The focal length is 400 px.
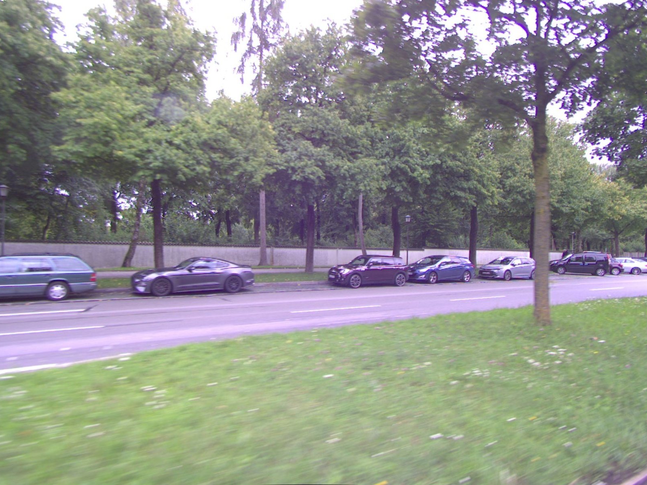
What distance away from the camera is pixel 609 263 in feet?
113

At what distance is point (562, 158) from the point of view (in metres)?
30.3

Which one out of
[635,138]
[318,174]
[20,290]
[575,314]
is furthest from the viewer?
[318,174]

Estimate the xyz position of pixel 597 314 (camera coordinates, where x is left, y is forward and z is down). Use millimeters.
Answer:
(-5077, 7538, 1279)

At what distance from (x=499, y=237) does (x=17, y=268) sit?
5108 centimetres

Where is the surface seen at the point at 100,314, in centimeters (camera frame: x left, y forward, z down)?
(513, 899, 160)

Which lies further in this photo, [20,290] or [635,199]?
[635,199]

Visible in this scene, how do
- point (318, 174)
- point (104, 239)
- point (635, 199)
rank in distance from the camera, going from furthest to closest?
point (635, 199) > point (104, 239) > point (318, 174)

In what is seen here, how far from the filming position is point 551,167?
2623 centimetres

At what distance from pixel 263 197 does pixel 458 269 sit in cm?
1693

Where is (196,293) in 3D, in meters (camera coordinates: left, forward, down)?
(4.63, 14.37, 1.80)

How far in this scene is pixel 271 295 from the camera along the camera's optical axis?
44.6ft

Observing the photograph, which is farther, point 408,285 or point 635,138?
point 408,285

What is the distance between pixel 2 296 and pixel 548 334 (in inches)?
602

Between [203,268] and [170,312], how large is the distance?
5.83 m

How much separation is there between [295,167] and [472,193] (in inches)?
459

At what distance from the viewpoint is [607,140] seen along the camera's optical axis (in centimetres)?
1364

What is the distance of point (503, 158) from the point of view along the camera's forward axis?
26.9 meters

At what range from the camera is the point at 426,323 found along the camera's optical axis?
7101mm

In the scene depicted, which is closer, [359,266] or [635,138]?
[635,138]

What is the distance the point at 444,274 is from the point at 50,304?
720 inches

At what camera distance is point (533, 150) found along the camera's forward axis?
654 centimetres

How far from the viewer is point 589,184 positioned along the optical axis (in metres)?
31.0
